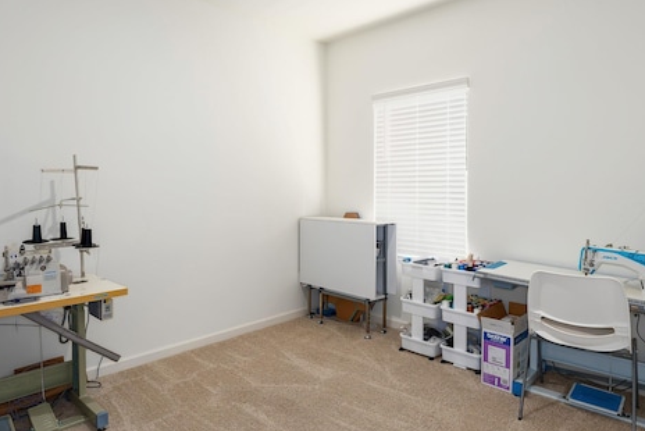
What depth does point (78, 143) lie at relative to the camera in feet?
9.76

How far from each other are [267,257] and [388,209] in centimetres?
125

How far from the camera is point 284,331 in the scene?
4.11 meters

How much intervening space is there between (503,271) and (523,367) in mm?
628

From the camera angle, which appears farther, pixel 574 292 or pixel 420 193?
pixel 420 193

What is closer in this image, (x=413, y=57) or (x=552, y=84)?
(x=552, y=84)

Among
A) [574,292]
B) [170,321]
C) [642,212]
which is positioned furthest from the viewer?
[170,321]

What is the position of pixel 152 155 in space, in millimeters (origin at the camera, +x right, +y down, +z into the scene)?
(-1307, -466, 3350)

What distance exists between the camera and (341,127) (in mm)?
4605

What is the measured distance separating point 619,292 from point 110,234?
316cm

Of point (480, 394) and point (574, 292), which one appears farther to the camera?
point (480, 394)

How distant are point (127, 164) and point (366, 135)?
2252 millimetres

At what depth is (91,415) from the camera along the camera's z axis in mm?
2512

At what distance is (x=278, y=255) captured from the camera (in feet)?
14.3

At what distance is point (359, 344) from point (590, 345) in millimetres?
1830

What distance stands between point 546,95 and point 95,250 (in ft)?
11.3

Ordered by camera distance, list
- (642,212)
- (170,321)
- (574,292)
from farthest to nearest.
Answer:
(170,321), (642,212), (574,292)

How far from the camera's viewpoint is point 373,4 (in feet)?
12.2

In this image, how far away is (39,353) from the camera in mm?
2883

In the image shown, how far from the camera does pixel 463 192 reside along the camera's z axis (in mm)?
3768

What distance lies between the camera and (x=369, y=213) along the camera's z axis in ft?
14.6

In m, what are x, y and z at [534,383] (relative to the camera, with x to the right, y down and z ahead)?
(1.43, 1.13, 3.09)

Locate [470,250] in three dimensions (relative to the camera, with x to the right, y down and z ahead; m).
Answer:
(1.22, 0.29, 3.73)
